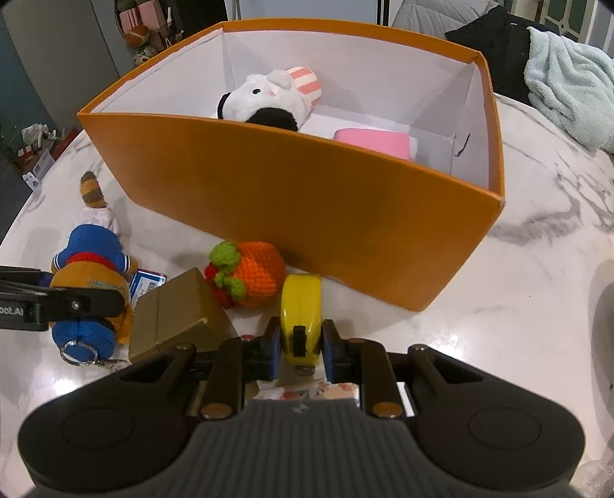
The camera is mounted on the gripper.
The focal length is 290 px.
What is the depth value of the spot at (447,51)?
approx. 0.209 metres
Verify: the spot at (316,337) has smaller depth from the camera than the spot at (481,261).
yes
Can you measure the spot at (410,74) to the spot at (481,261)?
approx. 0.198 metres
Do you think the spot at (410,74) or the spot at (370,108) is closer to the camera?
the spot at (410,74)
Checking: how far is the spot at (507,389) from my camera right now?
approx. 0.055 metres
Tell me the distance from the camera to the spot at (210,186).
approx. 0.180 metres
